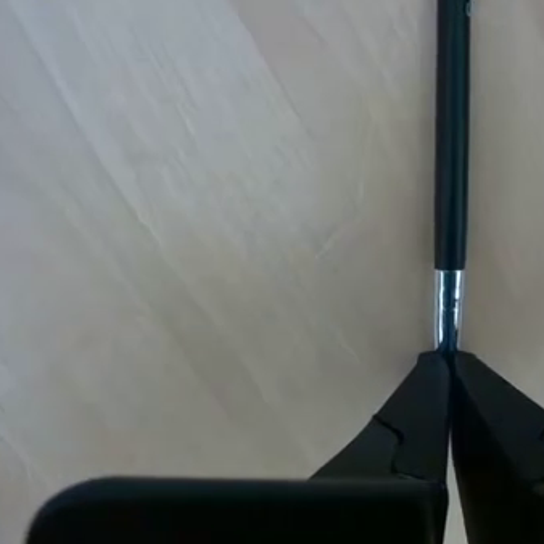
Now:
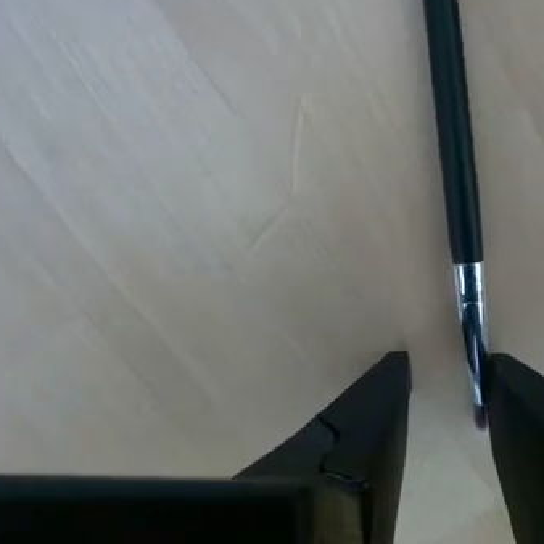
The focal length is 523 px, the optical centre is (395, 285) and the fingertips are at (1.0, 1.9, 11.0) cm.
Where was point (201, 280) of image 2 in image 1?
[265, 282]
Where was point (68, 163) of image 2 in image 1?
[153, 173]
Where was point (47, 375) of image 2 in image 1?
[112, 365]
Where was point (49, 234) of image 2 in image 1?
[128, 236]
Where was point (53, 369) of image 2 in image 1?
[119, 359]
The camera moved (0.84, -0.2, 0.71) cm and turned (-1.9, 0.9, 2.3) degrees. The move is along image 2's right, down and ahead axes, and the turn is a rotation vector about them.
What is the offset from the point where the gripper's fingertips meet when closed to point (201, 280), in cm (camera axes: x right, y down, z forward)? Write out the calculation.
Match in image 1: (265, 282)
Lens distortion: small
With the camera's turn undone = (265, 282) rotated by (1.9, -0.9, -2.3) degrees = (256, 270)
Disparity in x = 256 - 201 = 55 px
Pixels from centre = 256 - 395 = -139 px
Depth = (focal length × move right - pixels from centre × move ahead) / disparity = (523 × 0.84 - (-139) × 0.71) / 55 = (439.32 - (-98.69)) / 55 = 538.01 / 55 = 9.8 cm
Right of the camera = (x - centre x) × depth / focal length = (201 - 395) × 9.8 / 523 = -3.6 cm
Down from the camera = (y - centre y) × depth / focal length = (280 - 285) × 9.8 / 523 = -0.1 cm
Offset = (right, down, depth) - fingertips = (-3.6, -0.1, 9.8) - (1.0, 1.9, 11.0) = (-4.6, -2.0, -1.2) cm
Would the fingertips close on that exact spot? no
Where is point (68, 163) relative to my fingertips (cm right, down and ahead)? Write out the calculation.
Match in image 1: (153, 173)
Lens distortion: small
With the camera's turn undone = (153, 173) rotated by (1.9, -0.9, -2.3) degrees = (136, 164)
Disparity in x = 136 - 68 = 68 px
Pixels from centre = 136 - 395 = -259 px
Depth = (focal length × move right - pixels from centre × move ahead) / disparity = (523 × 0.84 - (-259) × 0.71) / 68 = (439.32 - (-183.89)) / 68 = 623.21 / 68 = 9.2 cm
Right of the camera = (x - centre x) × depth / focal length = (68 - 395) × 9.2 / 523 = -5.8 cm
Down from the camera = (y - centre y) × depth / focal length = (163 - 285) × 9.2 / 523 = -2.1 cm
Offset = (right, down, depth) - fingertips = (-5.8, -2.1, 9.2) - (1.0, 1.9, 11.0) = (-6.8, -4.0, -1.8) cm
Would the fingertips close on that exact spot? no
